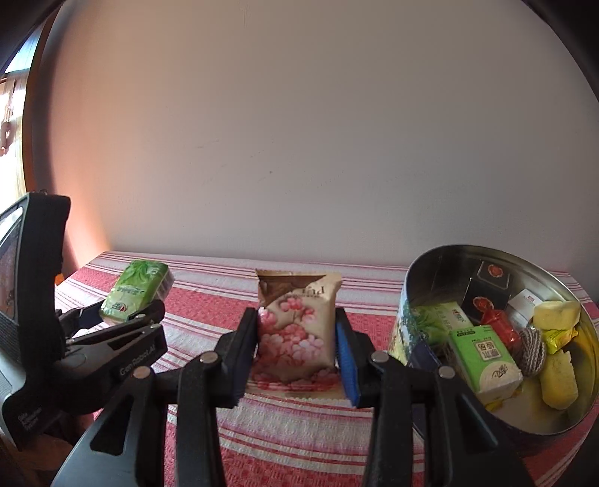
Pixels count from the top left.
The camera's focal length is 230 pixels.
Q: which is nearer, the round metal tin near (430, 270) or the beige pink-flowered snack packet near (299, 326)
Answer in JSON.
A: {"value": "beige pink-flowered snack packet"}
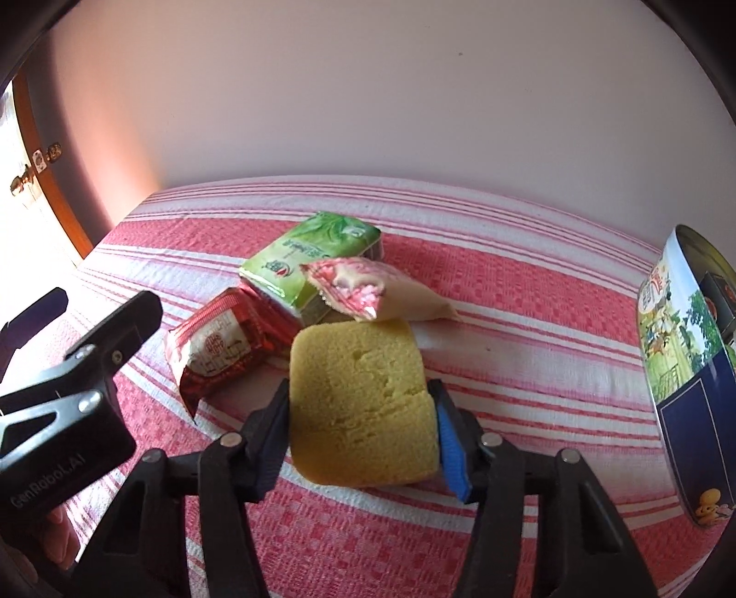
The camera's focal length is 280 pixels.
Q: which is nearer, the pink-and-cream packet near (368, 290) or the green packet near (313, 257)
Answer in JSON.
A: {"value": "pink-and-cream packet"}
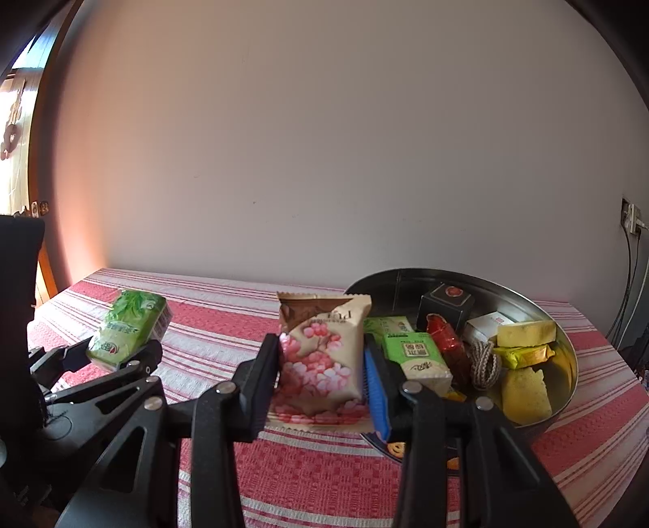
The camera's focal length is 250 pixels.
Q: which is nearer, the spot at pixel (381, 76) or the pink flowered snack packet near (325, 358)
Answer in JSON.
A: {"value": "pink flowered snack packet near (325, 358)"}
